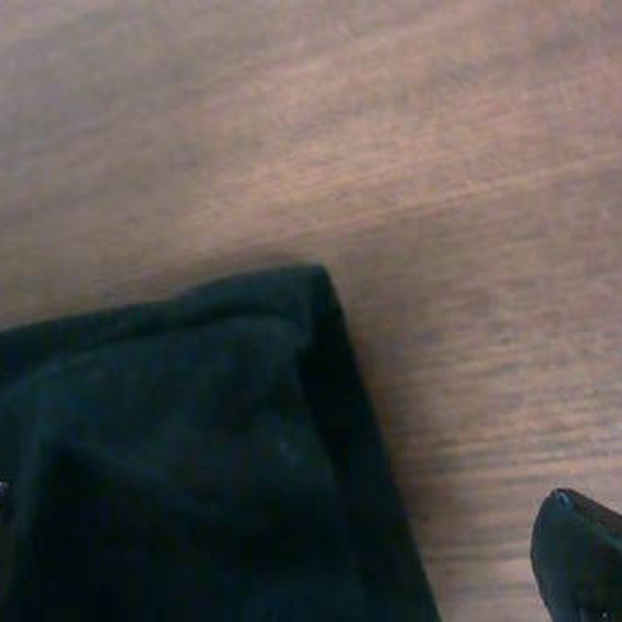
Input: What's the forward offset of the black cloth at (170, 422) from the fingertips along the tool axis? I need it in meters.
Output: 0.064 m.
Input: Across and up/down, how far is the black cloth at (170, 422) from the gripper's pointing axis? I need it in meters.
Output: 0.031 m left / 0.028 m down.
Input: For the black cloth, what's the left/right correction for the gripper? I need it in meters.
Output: 0.031 m left.
